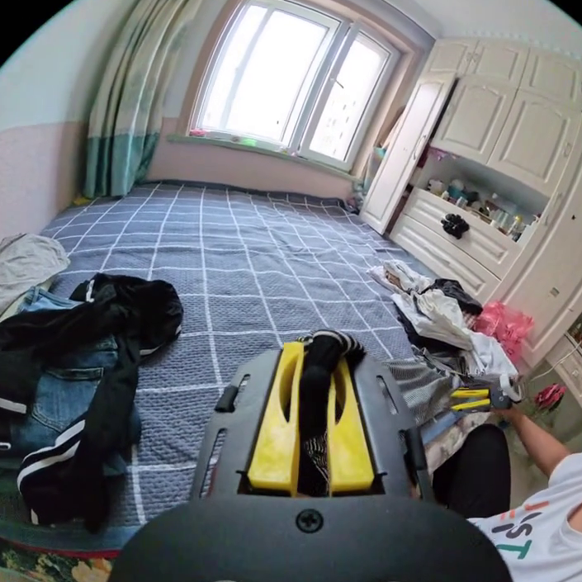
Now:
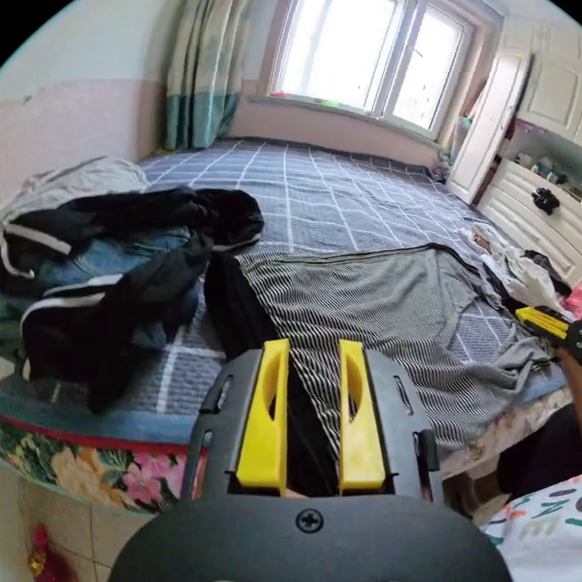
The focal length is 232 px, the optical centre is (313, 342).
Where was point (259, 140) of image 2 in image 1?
[177, 183]
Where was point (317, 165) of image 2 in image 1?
[234, 213]
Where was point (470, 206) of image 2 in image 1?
[383, 236]
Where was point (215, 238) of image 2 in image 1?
[140, 340]
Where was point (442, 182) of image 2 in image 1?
[356, 212]
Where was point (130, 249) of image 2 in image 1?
[69, 376]
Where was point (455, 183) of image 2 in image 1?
[368, 213]
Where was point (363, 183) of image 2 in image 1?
[278, 230]
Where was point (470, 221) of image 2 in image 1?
[383, 253]
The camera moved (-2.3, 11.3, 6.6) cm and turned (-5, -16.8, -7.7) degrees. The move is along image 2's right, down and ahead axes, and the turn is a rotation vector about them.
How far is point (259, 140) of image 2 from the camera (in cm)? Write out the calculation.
Match in image 1: (177, 183)
Lens distortion: too large to triangulate
Estimated depth: about 115.7 cm
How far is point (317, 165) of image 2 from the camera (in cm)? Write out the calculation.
Match in image 1: (234, 213)
Lens distortion: too large to triangulate
Estimated depth: about 98.5 cm
